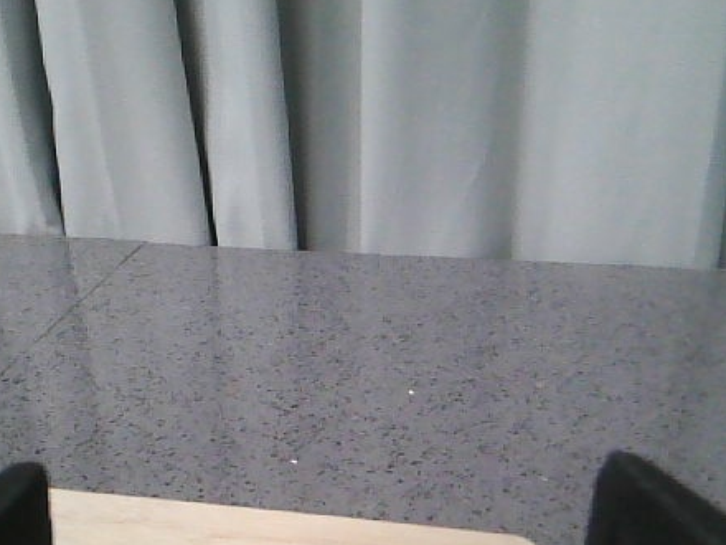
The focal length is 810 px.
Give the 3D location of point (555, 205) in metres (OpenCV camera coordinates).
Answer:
(0.136, -0.047, 0.582)

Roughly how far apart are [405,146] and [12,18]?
29.1 cm

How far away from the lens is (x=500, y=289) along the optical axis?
537mm

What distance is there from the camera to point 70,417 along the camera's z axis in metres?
0.40

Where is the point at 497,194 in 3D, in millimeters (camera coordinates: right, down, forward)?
(96, -56, 584)

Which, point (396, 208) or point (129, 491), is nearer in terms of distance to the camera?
point (129, 491)

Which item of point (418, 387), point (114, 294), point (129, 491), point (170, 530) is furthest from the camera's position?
point (114, 294)

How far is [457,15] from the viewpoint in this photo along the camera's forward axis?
1.744ft

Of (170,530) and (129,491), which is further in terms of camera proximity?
(129,491)

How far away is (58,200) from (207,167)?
0.12 m

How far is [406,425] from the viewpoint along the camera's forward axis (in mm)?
392

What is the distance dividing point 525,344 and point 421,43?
0.685ft

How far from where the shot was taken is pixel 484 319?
49.6 centimetres

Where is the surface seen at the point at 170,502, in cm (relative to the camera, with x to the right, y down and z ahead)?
(-7.4, 8.9, 30.7)

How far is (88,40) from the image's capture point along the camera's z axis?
1.824ft

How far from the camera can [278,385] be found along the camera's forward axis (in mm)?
424

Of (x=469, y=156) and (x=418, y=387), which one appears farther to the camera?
(x=469, y=156)

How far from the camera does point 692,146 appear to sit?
535 millimetres

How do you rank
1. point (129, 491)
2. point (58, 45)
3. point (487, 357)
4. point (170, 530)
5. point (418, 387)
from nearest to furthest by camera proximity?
1. point (170, 530)
2. point (129, 491)
3. point (418, 387)
4. point (487, 357)
5. point (58, 45)

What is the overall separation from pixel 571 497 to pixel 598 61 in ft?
1.01

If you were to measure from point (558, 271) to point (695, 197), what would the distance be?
0.10 meters

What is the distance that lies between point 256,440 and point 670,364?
0.755 ft

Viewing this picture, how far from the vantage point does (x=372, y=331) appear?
1.582ft
